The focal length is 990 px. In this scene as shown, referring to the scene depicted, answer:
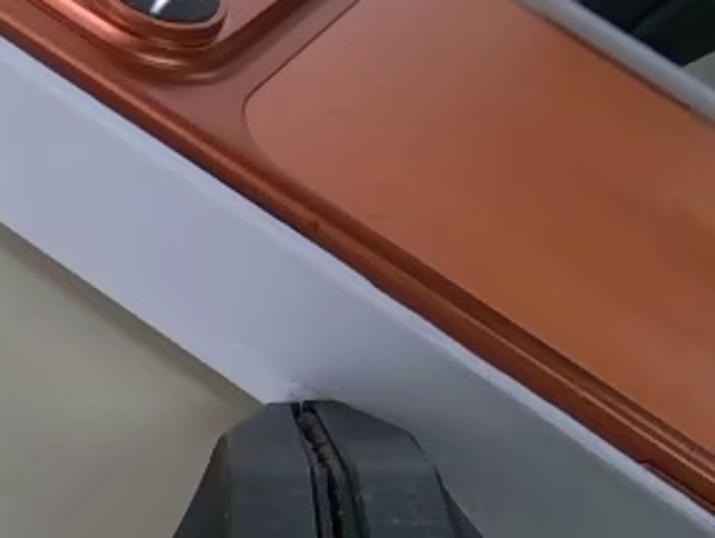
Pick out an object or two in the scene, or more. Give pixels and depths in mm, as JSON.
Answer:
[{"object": "shallow white cardboard box", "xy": [161, 281], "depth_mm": 97}]

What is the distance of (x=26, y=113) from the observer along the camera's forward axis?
0.09 meters

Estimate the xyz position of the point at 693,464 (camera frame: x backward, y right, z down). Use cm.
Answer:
(-9.6, 3.1, 1.8)

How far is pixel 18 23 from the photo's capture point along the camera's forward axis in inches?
3.74

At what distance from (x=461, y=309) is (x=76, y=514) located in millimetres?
41

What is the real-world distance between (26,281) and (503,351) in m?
0.05

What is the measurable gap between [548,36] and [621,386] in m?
0.07

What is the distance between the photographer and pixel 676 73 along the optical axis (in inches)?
6.33

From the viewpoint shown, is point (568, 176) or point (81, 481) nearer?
point (81, 481)

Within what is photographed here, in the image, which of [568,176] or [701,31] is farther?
[701,31]

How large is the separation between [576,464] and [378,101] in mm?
48

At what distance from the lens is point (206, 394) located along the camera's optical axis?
10.3 centimetres

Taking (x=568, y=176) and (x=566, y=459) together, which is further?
(x=568, y=176)

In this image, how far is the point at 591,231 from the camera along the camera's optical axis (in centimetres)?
11.8

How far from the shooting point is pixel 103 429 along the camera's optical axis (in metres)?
0.10

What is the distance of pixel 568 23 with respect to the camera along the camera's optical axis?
0.533 ft

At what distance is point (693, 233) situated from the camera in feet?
0.43

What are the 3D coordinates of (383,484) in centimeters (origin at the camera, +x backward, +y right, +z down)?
(-7.3, 0.2, 1.6)
